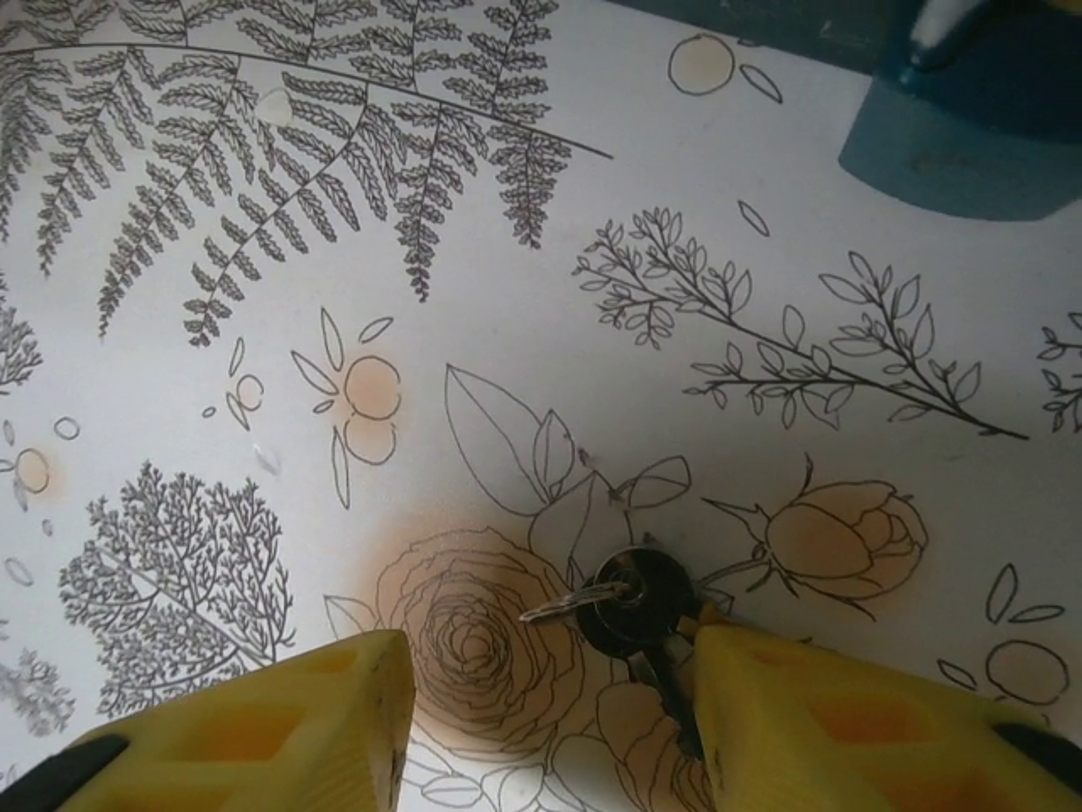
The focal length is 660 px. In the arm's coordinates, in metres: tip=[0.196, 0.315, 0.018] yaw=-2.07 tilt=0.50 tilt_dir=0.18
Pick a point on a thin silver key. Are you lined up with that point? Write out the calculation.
Thin silver key: at (595, 592)
Spot straight below the gripper: (568, 639)
Offset right in the image: about 0.004 m
Offset up in the image: about 0.007 m
Image right, in the arm's axes = (cos(yaw), sin(yaw)) = (cos(-2.07), sin(-2.07)) = (-0.479, -0.878)
Image up, in the arm's axes = (-sin(yaw), cos(yaw)) = (0.878, -0.479)
Move = offset right * image right + offset up * image up = 0.004 * (-0.479, -0.878) + 0.007 * (0.878, -0.479) = (0.004, -0.007) m
Target = tip + move = (0.196, 0.315) + (0.004, -0.007) = (0.200, 0.308) m
Distance to move = sqrt(0.004^2 + (-0.007)^2) = 0.008 m
Lined up (within 0.02 m)? 0.008 < 0.02, so yes
